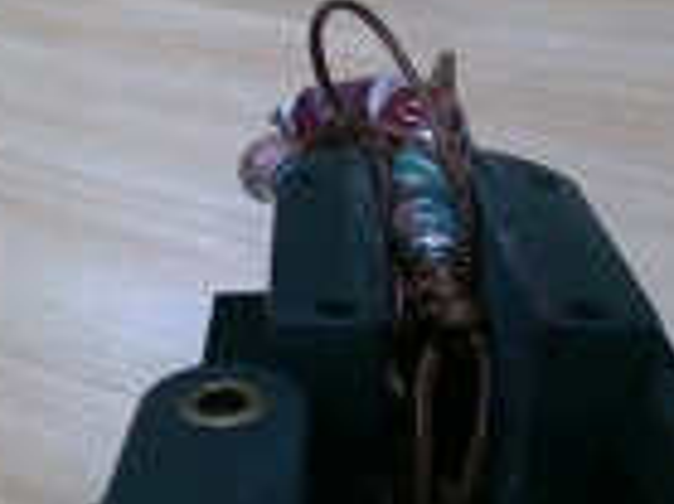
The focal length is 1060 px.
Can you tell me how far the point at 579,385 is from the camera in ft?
0.252

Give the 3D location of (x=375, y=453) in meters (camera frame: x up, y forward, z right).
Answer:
(-0.015, 0.079, 0.003)

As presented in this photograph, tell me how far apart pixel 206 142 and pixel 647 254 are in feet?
0.245

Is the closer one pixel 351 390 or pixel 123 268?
pixel 351 390

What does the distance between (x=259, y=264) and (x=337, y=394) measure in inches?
3.39

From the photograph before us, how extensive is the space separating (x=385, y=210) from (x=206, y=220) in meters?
0.071

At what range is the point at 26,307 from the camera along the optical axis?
0.162 m

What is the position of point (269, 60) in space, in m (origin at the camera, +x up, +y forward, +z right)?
(0.035, 0.190, -0.012)

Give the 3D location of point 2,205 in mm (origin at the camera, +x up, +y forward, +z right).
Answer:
(8, 176, -56)

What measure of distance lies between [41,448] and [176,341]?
0.079 feet

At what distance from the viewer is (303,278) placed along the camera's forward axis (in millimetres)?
83

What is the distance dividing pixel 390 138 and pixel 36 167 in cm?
8.6

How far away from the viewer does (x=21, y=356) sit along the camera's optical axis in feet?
0.516

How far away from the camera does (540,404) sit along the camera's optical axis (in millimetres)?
78

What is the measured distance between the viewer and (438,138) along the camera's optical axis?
11.3cm

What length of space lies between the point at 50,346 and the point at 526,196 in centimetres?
8.7

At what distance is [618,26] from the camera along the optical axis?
18.5 centimetres

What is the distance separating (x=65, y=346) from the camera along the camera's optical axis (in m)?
0.157

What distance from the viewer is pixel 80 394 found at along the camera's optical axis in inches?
5.98

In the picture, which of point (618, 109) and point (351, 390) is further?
point (618, 109)
